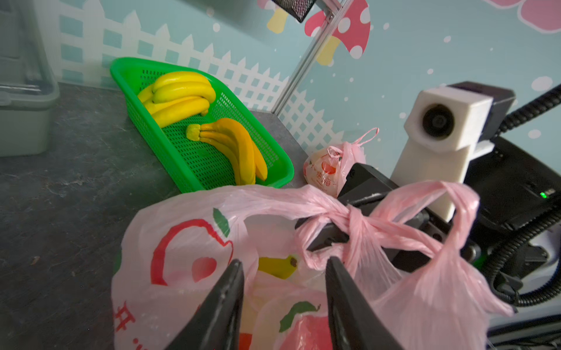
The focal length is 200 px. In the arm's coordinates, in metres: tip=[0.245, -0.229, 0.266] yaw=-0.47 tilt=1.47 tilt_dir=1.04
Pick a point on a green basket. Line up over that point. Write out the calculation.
Green basket: at (197, 166)
Where the gripper would land: below the image
Error right in the image ≈ -0.088 m
Error up in the image ≈ 0.317 m
Image right, in the arm's axes = (cos(yaw), sin(yaw)) = (cos(-0.47), sin(-0.47)) = (0.892, -0.453)
Image up, in the arm's axes = (-sin(yaw), cos(yaw)) = (0.453, 0.892)
Move = error right × image right + error up × image up = -0.088 × (0.892, -0.453) + 0.317 × (0.453, 0.892) = (0.065, 0.323) m
Target = tip + move = (0.245, -0.229) + (0.065, 0.323) = (0.310, 0.094) m
Length of the move = √(0.065² + 0.323²) = 0.329 m
Lined up before moving (within 0.02 m)? 0.329 ≥ 0.02, so no
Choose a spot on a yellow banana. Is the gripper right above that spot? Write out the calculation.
Yellow banana: at (176, 90)
Where the gripper would land: below the image
Error right in the image ≈ -0.191 m
Error up in the image ≈ 0.382 m
Image right, in the arm's axes = (cos(yaw), sin(yaw)) = (cos(-0.47), sin(-0.47)) = (0.892, -0.453)
Image up, in the arm's axes = (-sin(yaw), cos(yaw)) = (0.453, 0.892)
Move = error right × image right + error up × image up = -0.191 × (0.892, -0.453) + 0.382 × (0.453, 0.892) = (0.003, 0.427) m
Target = tip + move = (0.245, -0.229) + (0.003, 0.427) = (0.248, 0.198) m
Length of the move = √(0.003² + 0.427²) = 0.427 m
Lined up (within 0.02 m)? 0.427 ≥ 0.02, so no
